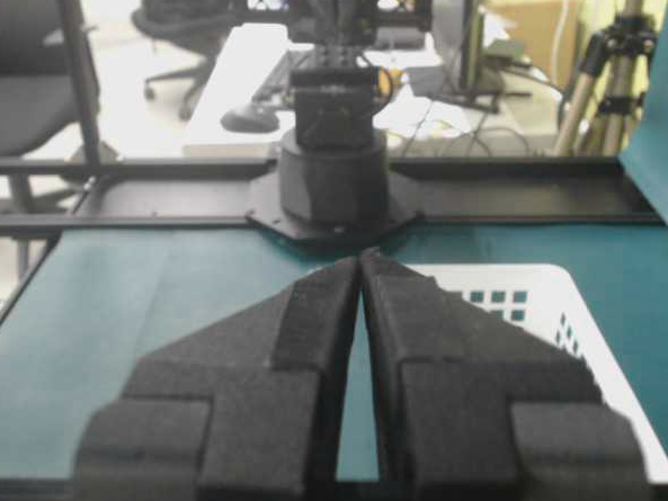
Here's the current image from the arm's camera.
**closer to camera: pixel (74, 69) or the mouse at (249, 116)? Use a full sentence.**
Looking at pixel (74, 69) and the mouse at (249, 116), what sits nearer the lens is pixel (74, 69).

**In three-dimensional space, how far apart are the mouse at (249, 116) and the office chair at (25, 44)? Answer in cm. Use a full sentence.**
The actual distance between the mouse at (249, 116) and the office chair at (25, 44) is close to 112.6 centimetres.

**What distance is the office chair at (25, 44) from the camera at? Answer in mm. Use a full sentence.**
In this image, the depth of the office chair at (25, 44) is roughly 1962 millimetres.

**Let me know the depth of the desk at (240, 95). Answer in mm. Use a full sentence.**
The desk at (240, 95) appears at a camera distance of 1238 millimetres.

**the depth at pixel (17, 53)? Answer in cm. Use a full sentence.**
The distance from the camera to pixel (17, 53) is 196.7 centimetres.

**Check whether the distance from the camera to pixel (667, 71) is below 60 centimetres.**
no

